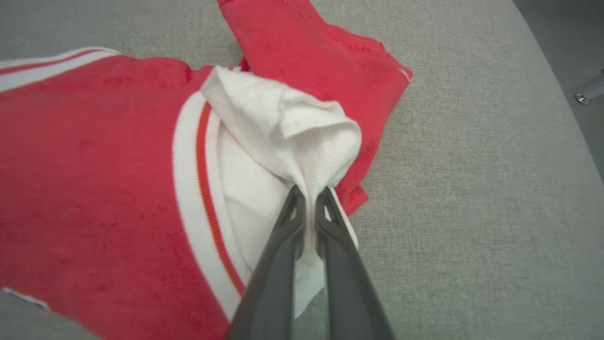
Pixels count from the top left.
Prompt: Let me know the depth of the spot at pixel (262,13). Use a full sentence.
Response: The camera sees the spot at pixel (262,13) at a depth of 0.151 meters.

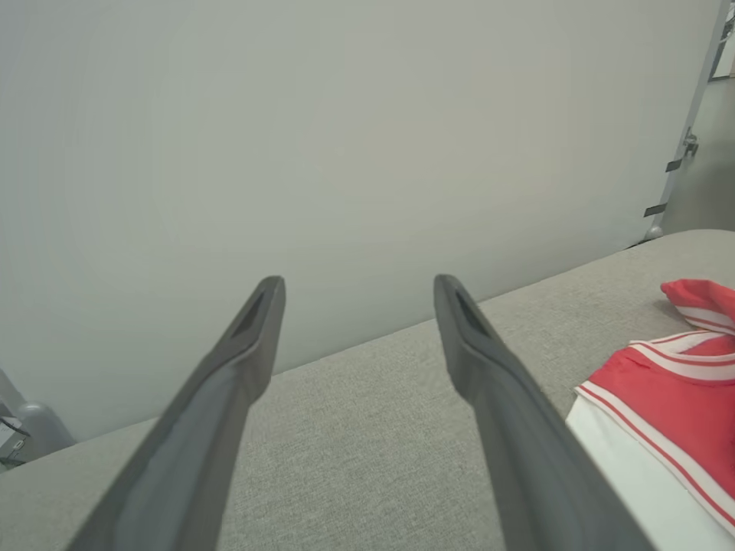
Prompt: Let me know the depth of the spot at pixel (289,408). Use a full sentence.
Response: The camera sees the spot at pixel (289,408) at a depth of 0.327 meters.

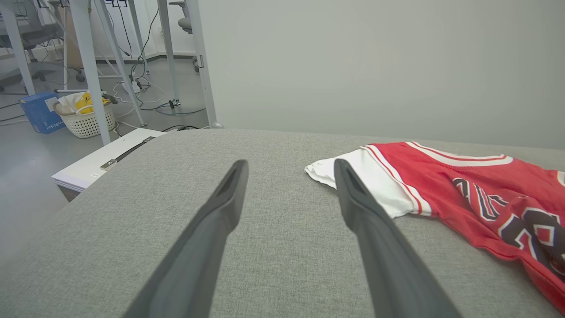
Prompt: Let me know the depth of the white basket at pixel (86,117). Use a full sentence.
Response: The camera sees the white basket at pixel (86,117) at a depth of 1.071 meters.

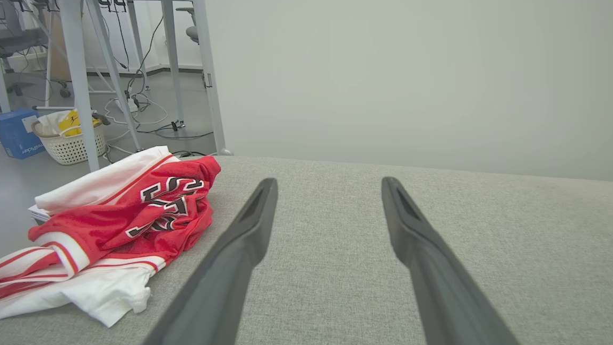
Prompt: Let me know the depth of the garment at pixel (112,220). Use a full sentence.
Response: The camera sees the garment at pixel (112,220) at a depth of 0.263 meters.

